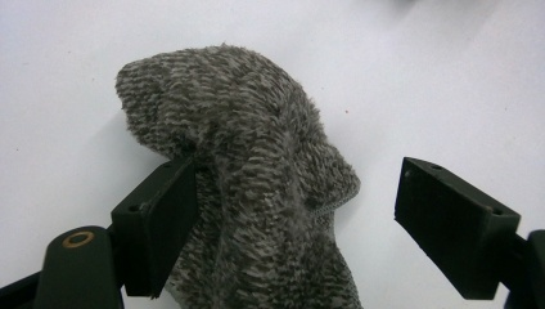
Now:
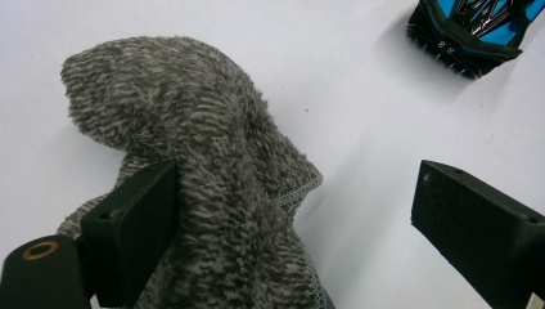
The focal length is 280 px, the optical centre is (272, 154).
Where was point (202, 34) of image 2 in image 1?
[241, 29]
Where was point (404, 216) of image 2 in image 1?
hidden
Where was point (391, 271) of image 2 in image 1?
[422, 262]
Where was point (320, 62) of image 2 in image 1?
[358, 62]
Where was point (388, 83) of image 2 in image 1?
[422, 85]
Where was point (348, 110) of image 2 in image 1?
[385, 112]
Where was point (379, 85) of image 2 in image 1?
[414, 87]
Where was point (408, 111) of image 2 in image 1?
[440, 114]
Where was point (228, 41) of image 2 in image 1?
[267, 38]
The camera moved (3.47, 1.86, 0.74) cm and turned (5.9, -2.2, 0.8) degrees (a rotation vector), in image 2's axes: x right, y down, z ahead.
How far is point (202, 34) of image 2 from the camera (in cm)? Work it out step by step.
Same point in image 1: (241, 29)
Lens distortion: small
Without the rotation = (241, 29) rotated by (-5.9, 2.2, -0.8) degrees = (251, 63)
Shift in x = 251 - 202 = 49 px
Pixels from centre = 251 - 272 = -21 px
Depth = (focal length * move right - pixels from centre * move ahead) / shift = (280 * 3.47 - (-21) * 0.74) / 49 = (971.6 - (-15.54)) / 49 = 987.14 / 49 = 20.1 cm
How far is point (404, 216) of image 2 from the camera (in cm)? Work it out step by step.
Same point in image 1: hidden, so can't triangulate
Estimated depth ≈ 16.2 cm
